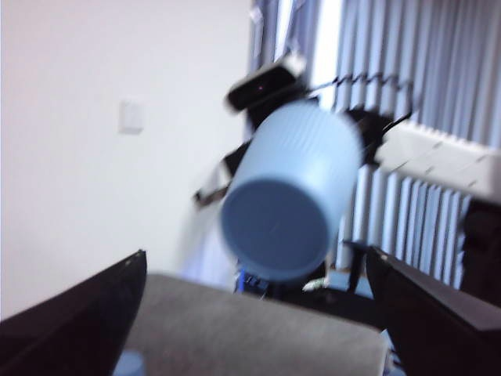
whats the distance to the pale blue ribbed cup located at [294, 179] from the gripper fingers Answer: 6.1 cm.
